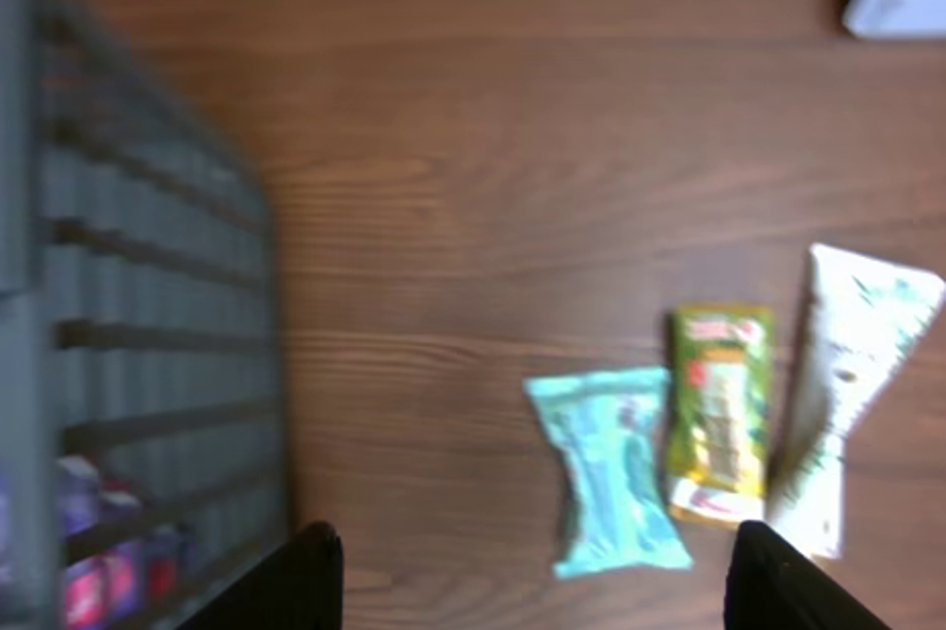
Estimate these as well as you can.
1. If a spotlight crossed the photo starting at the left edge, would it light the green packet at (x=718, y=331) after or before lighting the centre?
after
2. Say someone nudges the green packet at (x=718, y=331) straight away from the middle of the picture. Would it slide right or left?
right
